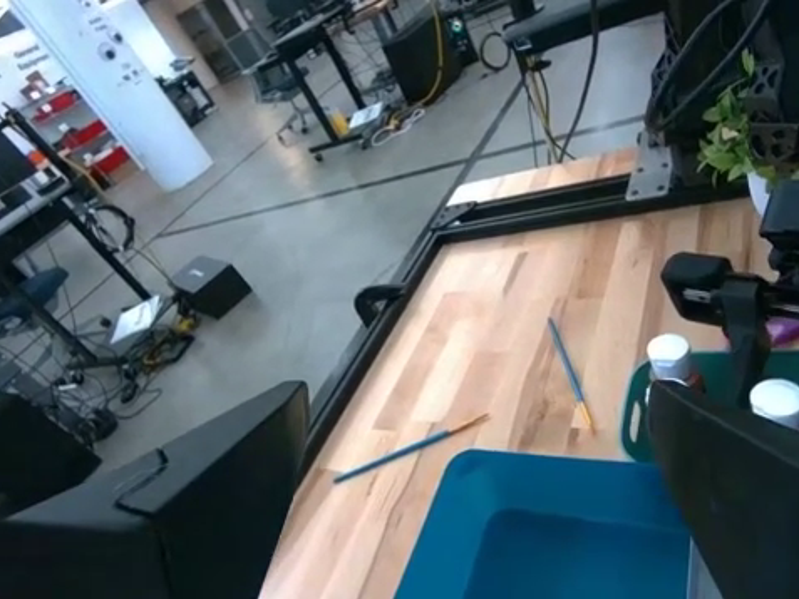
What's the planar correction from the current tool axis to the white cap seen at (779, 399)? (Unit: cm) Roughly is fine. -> Move the gripper 18 cm to the right and 10 cm down.
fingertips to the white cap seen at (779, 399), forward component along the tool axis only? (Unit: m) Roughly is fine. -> Close to 0.17 m.
